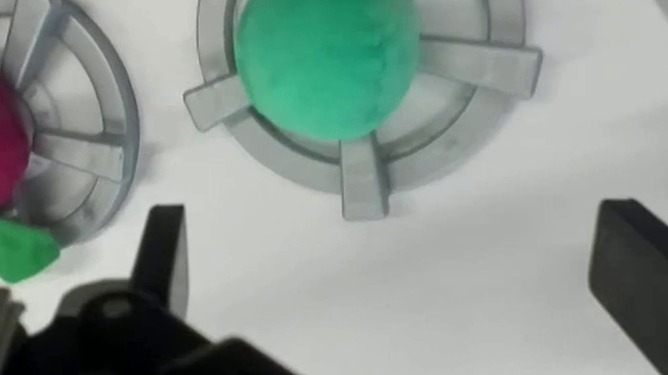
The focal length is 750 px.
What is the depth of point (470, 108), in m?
0.30
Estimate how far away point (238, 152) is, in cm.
35.2
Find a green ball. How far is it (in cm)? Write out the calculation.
Location: (328, 18)
Endpoints: (248, 1), (410, 82)
Apparent size = √((410 − 248)² + (82 − 1)²) = 181 px
True size ≈ 6.3 cm
Depth = focal length × true size ÷ apparent size = 750 × 6.3 ÷ 181 = 26.1 cm
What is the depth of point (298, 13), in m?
0.25
